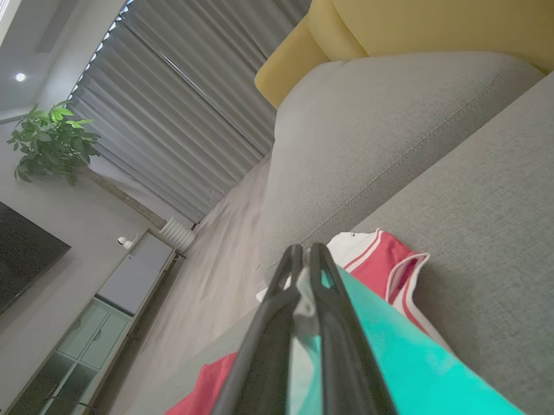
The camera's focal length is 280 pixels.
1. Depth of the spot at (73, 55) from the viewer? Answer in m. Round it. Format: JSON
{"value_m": 3.30}
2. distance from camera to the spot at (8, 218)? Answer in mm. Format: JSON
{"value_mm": 2391}
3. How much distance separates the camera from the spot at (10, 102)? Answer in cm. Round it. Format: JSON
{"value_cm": 327}
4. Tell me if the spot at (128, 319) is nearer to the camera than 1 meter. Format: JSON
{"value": false}
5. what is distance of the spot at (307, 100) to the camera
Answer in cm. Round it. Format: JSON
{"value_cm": 127}
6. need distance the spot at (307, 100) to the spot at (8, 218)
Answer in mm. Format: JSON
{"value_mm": 2593}
